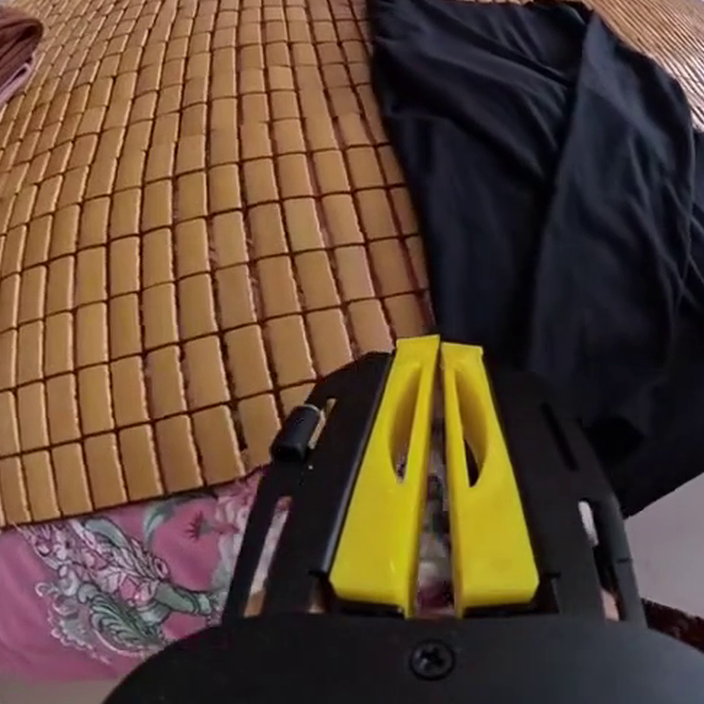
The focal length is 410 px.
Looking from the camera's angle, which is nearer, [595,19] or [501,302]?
[501,302]

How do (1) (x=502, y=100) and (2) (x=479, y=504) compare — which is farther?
(1) (x=502, y=100)

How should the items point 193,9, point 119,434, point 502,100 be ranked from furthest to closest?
point 193,9, point 502,100, point 119,434

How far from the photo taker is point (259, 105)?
11.35 inches

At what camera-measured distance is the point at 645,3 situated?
45.4cm

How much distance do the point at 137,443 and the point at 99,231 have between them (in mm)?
145

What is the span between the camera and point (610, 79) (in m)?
0.30

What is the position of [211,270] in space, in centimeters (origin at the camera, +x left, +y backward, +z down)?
(8.8, -24.5, -4.9)

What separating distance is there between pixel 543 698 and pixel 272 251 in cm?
24.7

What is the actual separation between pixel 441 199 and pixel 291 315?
0.409 ft

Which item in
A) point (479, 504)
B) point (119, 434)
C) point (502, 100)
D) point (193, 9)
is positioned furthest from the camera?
point (193, 9)

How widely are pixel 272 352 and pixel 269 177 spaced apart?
0.12 metres

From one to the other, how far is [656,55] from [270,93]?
55.6 cm

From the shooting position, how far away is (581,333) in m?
0.23

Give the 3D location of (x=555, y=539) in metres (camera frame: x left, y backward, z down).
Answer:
(-0.035, -0.062, 0.034)

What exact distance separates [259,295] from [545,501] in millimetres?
203

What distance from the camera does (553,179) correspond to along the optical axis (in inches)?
10.11

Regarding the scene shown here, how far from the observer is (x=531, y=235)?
9.99 inches

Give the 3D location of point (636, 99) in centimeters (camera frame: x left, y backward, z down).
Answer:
(-28.3, -30.2, -26.8)

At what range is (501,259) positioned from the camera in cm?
24.9

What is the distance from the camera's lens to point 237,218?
10.00 inches

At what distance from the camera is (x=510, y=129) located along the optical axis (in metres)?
0.26
